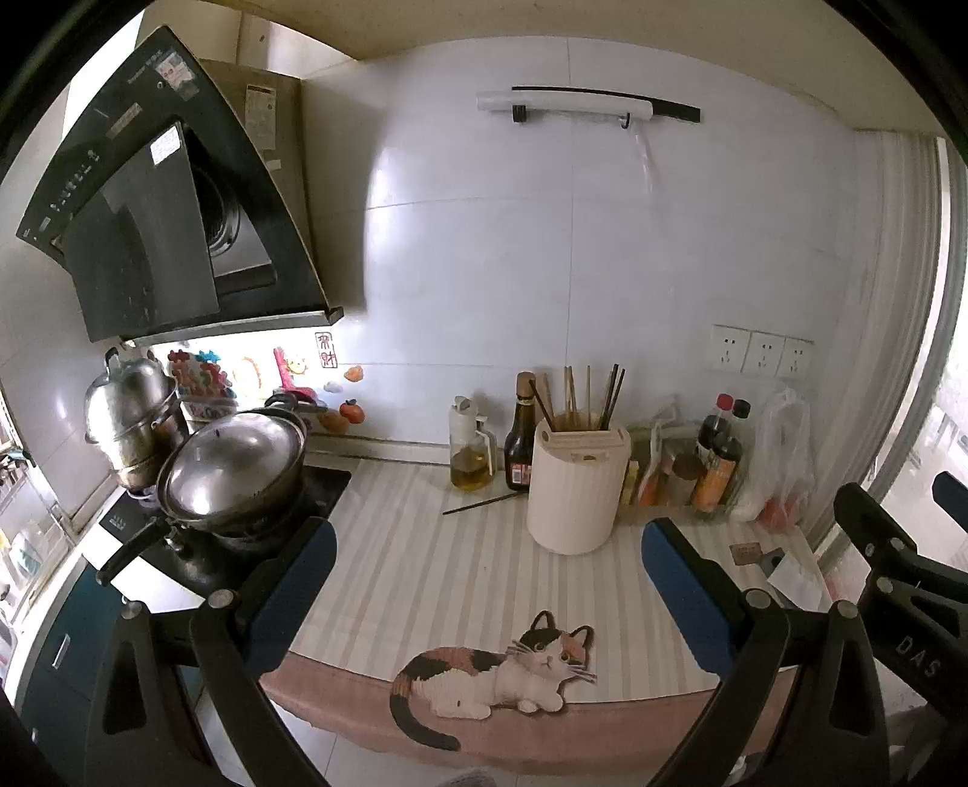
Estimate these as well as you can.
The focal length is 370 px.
<question>If the lidded wok near (232, 463) were in the middle of the frame, which direction, right or left, would the camera turn to put the oil bottle near (468, 450) there instead?</question>
<answer>Right</answer>
<question>Suppose wrapping paper unrolled sideways across the frame reached the oil bottle near (468, 450) first and the lidded wok near (232, 463) second. Which edge, right or left, did it start at?</question>
<answer>Right</answer>
